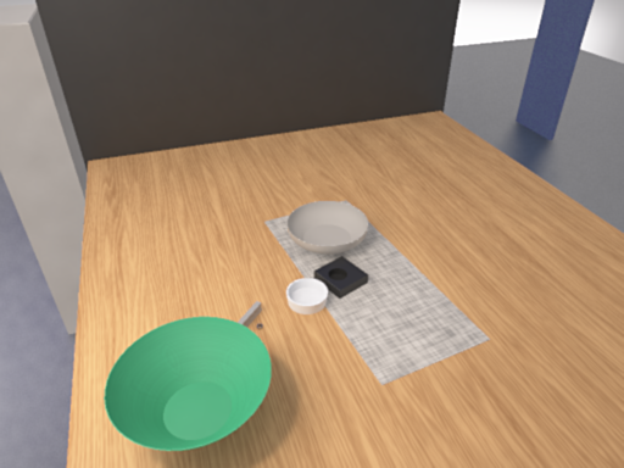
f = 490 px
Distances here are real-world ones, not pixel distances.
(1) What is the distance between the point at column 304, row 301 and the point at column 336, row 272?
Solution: 9 centimetres
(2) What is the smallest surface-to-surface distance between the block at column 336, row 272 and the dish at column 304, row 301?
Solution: 1 centimetre
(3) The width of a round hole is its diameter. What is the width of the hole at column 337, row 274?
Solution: 3 centimetres
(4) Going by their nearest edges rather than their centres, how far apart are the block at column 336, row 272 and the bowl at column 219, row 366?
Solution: 21 centimetres
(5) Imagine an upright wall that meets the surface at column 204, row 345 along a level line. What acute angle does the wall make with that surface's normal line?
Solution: 51°
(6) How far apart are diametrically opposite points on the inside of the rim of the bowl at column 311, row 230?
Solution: 16 centimetres
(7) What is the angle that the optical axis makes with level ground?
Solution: 35°
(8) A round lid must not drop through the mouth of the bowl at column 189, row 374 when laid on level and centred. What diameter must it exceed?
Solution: 21 centimetres
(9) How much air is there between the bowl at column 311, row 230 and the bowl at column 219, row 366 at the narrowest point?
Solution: 27 centimetres
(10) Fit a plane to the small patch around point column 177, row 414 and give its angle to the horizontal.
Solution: 0°
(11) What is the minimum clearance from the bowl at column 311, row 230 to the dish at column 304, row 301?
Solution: 7 centimetres
